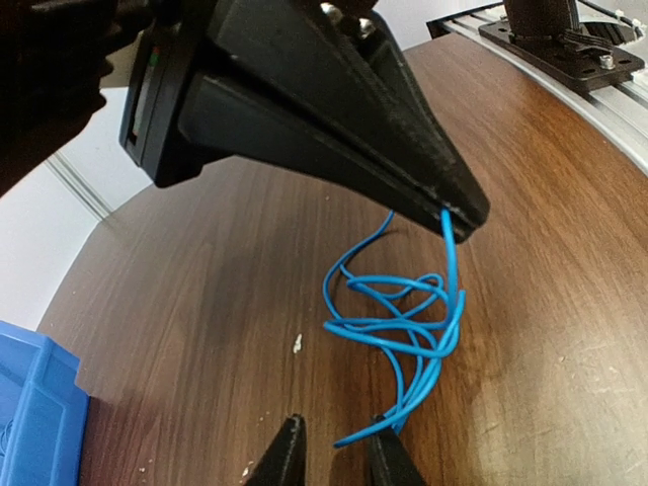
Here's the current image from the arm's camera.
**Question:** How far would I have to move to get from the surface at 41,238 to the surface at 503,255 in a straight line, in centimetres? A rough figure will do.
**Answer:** 70 cm

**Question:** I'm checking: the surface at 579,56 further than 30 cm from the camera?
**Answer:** No

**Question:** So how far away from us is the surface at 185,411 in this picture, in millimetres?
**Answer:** 151 mm

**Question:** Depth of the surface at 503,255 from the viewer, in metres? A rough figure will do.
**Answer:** 0.13 m

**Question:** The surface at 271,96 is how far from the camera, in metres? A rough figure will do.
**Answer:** 0.07 m

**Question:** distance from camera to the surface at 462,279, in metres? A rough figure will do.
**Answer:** 0.13 m

